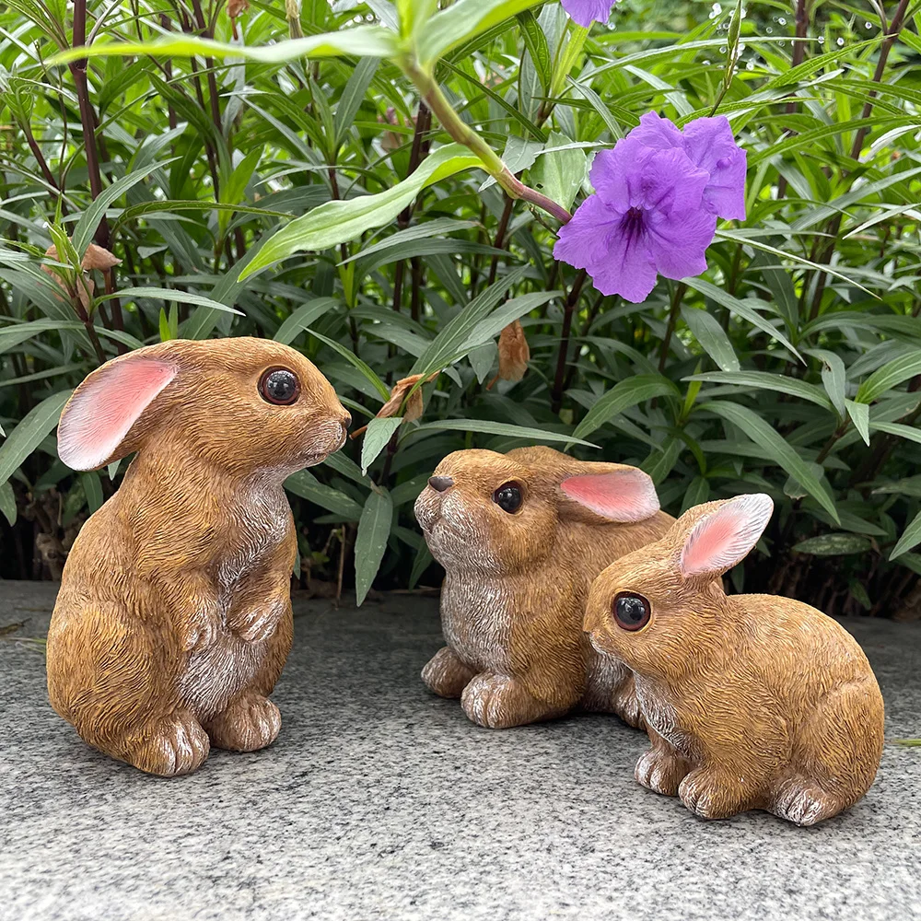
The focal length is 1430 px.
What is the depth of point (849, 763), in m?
0.424
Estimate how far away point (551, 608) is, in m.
0.490
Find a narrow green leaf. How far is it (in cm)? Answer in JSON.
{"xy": [358, 210], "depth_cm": 38.3}
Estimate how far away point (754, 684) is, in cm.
42.9
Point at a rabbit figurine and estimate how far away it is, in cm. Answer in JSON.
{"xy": [184, 548], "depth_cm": 44.0}
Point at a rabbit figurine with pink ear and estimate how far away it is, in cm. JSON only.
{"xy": [737, 675], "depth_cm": 42.9}
